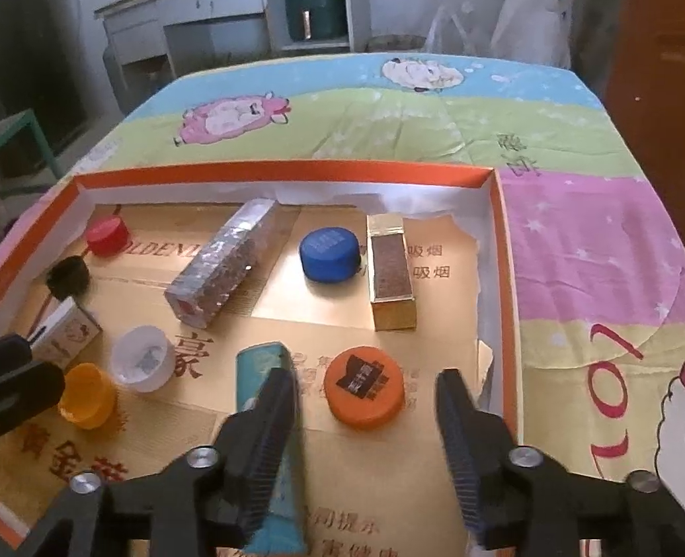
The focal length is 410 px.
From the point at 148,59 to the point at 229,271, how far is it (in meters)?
1.93

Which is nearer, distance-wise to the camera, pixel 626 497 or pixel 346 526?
pixel 626 497

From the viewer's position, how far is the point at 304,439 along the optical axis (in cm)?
14.5

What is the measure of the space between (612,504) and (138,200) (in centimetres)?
30.4

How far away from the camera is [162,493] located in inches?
2.63

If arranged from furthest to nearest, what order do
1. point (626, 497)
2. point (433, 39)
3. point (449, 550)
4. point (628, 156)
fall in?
point (433, 39) > point (628, 156) > point (449, 550) > point (626, 497)

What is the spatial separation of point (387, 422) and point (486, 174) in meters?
0.13

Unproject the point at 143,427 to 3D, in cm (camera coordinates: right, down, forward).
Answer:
(-8.7, 6.4, 15.5)

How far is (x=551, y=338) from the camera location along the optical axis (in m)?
0.16

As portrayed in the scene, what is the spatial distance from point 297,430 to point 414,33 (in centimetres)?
191.8

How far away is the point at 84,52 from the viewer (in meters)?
1.98

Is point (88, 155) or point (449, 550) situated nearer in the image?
point (449, 550)

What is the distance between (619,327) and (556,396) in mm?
54

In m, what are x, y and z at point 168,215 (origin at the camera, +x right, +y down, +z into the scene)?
(-0.117, -0.042, 0.255)

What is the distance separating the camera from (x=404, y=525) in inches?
4.73

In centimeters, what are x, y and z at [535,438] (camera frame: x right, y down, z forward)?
(7.3, 6.2, 13.6)

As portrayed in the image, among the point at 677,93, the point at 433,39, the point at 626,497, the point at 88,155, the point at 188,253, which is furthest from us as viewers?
the point at 433,39

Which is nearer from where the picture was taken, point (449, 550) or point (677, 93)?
point (449, 550)

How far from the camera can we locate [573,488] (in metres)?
0.07

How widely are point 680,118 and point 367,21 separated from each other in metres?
1.44

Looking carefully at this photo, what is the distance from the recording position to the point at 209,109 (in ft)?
1.26

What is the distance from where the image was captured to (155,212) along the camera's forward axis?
26.0 centimetres

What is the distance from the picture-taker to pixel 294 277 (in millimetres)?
201
